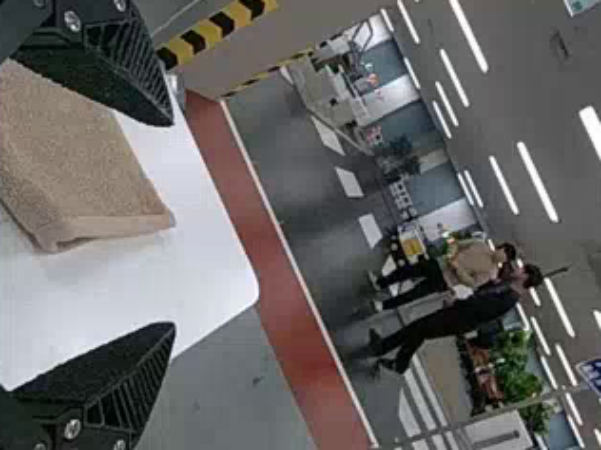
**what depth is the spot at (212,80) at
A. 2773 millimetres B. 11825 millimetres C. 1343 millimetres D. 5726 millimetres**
A. 2773 millimetres

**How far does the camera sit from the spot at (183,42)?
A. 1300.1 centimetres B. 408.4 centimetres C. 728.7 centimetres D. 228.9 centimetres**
D. 228.9 centimetres

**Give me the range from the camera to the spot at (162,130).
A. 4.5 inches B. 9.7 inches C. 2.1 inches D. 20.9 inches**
D. 20.9 inches

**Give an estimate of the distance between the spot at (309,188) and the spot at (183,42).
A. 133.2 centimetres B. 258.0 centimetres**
B. 258.0 centimetres

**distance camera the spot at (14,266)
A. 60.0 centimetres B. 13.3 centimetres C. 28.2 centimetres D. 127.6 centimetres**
C. 28.2 centimetres

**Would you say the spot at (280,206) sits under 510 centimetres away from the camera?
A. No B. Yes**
B. Yes

